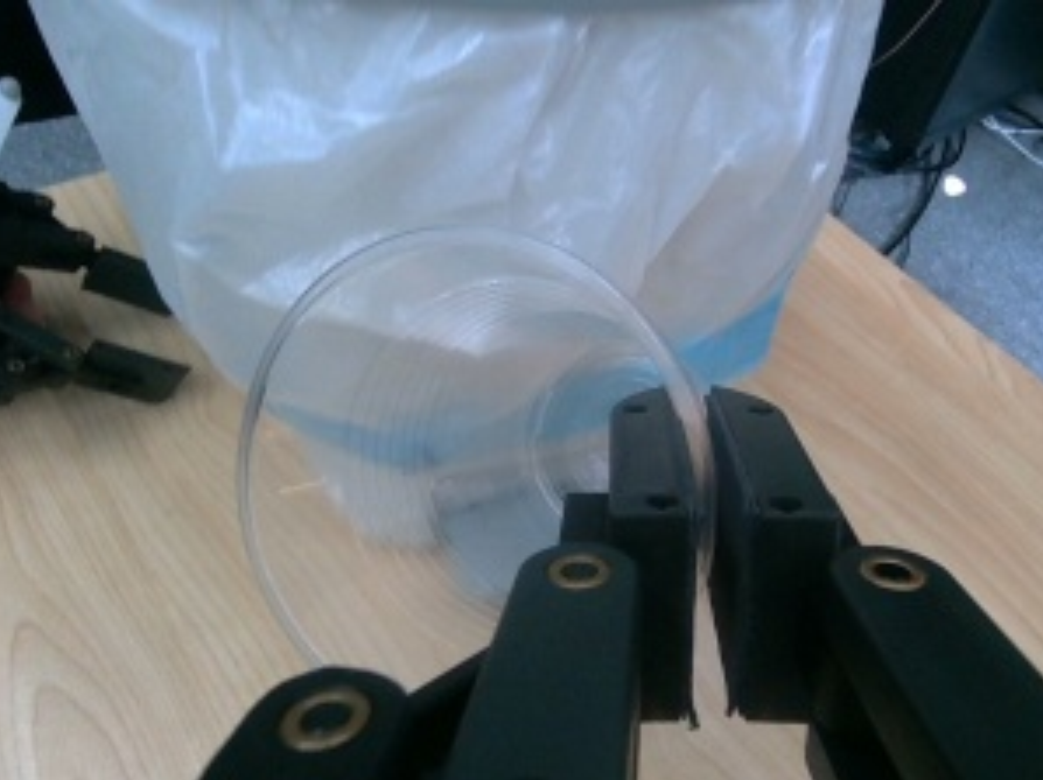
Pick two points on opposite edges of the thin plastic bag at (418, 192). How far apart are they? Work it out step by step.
Real size ≈ 16.2 cm
Edges: (120, 192), (831, 192)
Size in the image = 831 - 120 = 711 px
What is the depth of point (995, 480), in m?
0.39
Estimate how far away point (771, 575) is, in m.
0.08
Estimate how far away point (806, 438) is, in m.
0.39
